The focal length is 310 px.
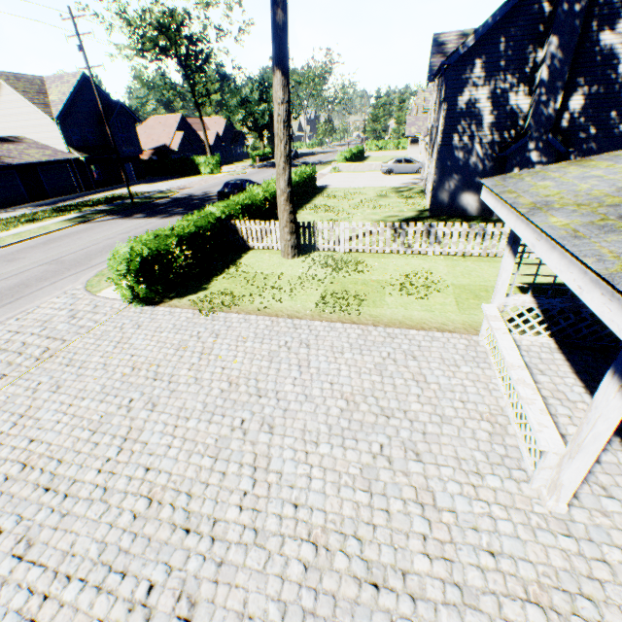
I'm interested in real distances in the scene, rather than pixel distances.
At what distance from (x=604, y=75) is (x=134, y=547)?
2161cm

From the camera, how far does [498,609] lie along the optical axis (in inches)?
132

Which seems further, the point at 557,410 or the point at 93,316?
the point at 93,316

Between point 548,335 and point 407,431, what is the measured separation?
4765 mm

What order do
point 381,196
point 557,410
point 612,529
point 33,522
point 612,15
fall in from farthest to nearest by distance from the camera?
point 381,196 → point 612,15 → point 557,410 → point 33,522 → point 612,529

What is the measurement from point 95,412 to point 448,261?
1160 centimetres

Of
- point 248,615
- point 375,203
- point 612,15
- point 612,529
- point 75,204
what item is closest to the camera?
point 248,615

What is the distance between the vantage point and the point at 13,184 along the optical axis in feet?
93.0

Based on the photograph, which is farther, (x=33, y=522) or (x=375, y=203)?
(x=375, y=203)

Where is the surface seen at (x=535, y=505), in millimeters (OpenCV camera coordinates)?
(3036, 2641, 4215)

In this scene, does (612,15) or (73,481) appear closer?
(73,481)

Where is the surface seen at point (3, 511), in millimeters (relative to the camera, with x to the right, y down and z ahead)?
(-4509, 2942, 4559)

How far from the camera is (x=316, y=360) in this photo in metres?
7.15

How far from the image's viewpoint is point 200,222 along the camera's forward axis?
482 inches

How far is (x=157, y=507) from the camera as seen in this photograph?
4.48 m

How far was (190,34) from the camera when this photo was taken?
112 ft

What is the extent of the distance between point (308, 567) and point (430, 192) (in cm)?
1900

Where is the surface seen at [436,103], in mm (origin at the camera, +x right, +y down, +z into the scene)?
(7638, -12593, 18875)

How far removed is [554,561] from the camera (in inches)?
145

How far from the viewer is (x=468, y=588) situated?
138 inches

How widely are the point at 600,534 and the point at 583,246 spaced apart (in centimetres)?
370

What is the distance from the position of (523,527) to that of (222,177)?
1682 inches

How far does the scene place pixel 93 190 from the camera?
3578cm
